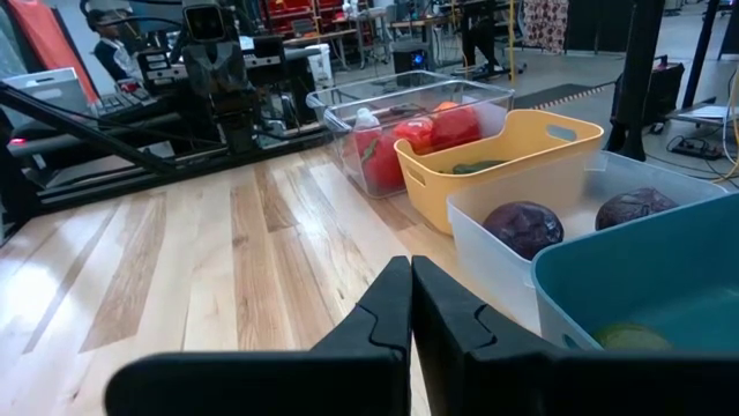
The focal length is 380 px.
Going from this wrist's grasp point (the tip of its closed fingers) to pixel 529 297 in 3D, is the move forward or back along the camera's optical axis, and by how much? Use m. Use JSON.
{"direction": "forward", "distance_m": 0.147}

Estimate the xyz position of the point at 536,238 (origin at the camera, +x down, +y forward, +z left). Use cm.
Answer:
(2.2, 30.2, -13.0)

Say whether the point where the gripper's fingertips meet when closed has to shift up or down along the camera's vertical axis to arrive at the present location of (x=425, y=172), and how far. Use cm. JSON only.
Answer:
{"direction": "up", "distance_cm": 5.6}

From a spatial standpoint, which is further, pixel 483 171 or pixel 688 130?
pixel 688 130

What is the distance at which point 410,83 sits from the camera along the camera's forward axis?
752 millimetres

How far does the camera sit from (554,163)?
0.37m

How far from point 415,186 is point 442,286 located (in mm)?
334

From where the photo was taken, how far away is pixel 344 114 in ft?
1.84

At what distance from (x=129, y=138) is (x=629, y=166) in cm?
98.3

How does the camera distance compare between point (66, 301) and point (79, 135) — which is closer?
point (66, 301)

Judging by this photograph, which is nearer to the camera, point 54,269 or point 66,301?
point 66,301

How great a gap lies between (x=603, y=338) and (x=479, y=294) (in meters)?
0.12

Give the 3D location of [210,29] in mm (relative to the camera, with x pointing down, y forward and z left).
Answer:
(-247, 503, 225)

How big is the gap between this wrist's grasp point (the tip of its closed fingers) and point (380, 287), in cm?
2.8

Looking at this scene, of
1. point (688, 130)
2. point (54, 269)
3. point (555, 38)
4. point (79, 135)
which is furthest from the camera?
point (555, 38)

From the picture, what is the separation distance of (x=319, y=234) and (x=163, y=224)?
24.9 cm

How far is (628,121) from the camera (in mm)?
2362

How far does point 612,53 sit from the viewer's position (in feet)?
18.16

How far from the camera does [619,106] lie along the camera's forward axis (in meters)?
2.37

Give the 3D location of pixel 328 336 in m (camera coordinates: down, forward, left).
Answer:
(0.021, 0.063, 0.008)

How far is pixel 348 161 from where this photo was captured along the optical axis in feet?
1.81

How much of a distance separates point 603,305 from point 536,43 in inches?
299.48

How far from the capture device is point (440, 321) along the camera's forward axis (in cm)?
7.1

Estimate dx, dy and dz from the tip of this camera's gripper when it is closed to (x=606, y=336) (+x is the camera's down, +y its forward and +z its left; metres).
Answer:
(0.052, 0.098, -0.119)

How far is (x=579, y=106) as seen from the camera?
3.56 m

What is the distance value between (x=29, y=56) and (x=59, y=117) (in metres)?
3.74

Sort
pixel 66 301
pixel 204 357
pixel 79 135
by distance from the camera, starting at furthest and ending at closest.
pixel 79 135 > pixel 66 301 > pixel 204 357
